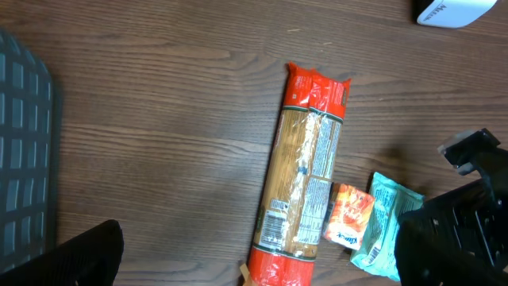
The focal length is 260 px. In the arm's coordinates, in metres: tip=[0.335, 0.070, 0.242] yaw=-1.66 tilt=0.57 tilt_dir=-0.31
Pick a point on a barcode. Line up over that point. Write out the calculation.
Barcode: pixel (272, 231)
Spot straight below the gripper: (228, 187)
Offset right in the image ≈ 0.053 m
Offset up in the image ≈ -0.051 m
Image right, in the arm's axes = (cos(yaw), sin(yaw)) = (cos(-1.66), sin(-1.66)) = (-0.089, -0.996)
Image up, in the arm's axes = (-sin(yaw), cos(yaw)) = (0.996, -0.089)
Move = offset right · image right + offset up · image up = 0.053 · (-0.089, -0.996) + (-0.051) · (0.996, -0.089) = (-0.056, -0.048) m
Target = tip + move = (0.335, 0.070) + (-0.056, -0.048) = (0.279, 0.022) m
Length of the move = √((-0.056)² + (-0.048)²) = 0.074 m
Lined up before moving (within 0.02 m)? 0.074 ≥ 0.02, so no
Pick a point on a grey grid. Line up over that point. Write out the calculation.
Grey grid: pixel (25, 79)
Spot straight below the gripper: (228, 187)
Offset right in the image ≈ -0.204 m
Offset up in the image ≈ 0.112 m
Image right, in the arm's axes = (cos(yaw), sin(yaw)) = (cos(-1.66), sin(-1.66)) = (-0.089, -0.996)
Image up, in the arm's axes = (-sin(yaw), cos(yaw)) = (0.996, -0.089)
Move = offset right · image right + offset up · image up = -0.204 · (-0.089, -0.996) + 0.112 · (0.996, -0.089) = (0.130, 0.193) m
Target = tip + move = (0.335, 0.070) + (0.130, 0.193) = (0.465, 0.263) m
Length of the move = √(0.130² + 0.193²) = 0.233 m
Lined up before moving (within 0.02 m)? 0.233 ≥ 0.02, so no
